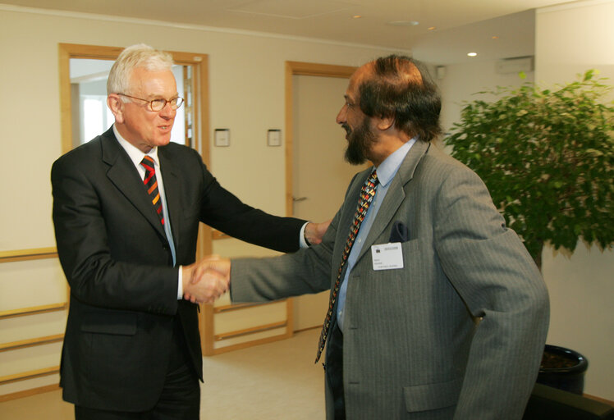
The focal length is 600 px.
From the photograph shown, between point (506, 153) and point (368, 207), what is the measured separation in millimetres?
1479

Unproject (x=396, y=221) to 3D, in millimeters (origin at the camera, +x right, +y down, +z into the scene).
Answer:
(232, 29, 1559)

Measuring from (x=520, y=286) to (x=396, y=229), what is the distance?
337mm

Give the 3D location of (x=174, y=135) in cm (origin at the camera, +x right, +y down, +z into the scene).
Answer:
(-124, -69, 558)

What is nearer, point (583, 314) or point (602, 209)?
point (602, 209)

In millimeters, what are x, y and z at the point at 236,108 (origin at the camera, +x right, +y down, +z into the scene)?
(-620, -896, 5289)

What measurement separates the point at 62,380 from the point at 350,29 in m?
4.13

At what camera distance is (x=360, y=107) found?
172 centimetres

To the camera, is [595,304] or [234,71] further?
[234,71]

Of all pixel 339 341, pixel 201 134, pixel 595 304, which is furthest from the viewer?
pixel 201 134

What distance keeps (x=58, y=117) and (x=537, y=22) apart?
362 cm

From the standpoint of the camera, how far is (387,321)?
1543 mm

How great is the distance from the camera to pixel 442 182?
4.91ft

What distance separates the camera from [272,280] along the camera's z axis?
199 cm

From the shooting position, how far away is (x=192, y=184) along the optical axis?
2236 millimetres

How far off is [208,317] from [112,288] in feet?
11.4

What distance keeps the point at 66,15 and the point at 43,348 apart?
2464 millimetres

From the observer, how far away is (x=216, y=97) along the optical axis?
16.9 feet

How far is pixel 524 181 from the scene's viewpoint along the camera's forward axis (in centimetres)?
292

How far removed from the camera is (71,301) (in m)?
2.04

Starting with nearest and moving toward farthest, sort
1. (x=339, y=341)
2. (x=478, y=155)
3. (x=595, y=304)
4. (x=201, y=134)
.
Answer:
(x=339, y=341), (x=478, y=155), (x=595, y=304), (x=201, y=134)

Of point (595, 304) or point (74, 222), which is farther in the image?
point (595, 304)

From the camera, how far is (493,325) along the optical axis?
4.42 ft
